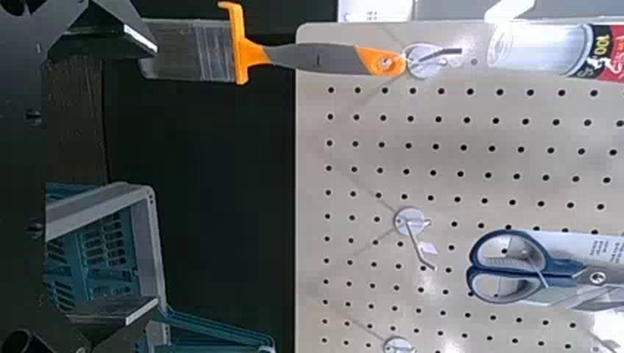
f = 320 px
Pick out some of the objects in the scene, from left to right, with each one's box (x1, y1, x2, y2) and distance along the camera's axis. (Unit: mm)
1. teal plastic crate: [43, 184, 275, 353]; 298 mm
2. orange and gray paintbrush: [140, 1, 408, 85]; 273 mm
3. white pegboard: [296, 22, 624, 353]; 339 mm
4. metal pegboard hook: [394, 207, 437, 271]; 364 mm
5. metal pegboard hook: [402, 43, 464, 79]; 310 mm
6. blue-handled scissors: [467, 229, 624, 304]; 266 mm
7. spray can: [487, 22, 624, 82]; 215 mm

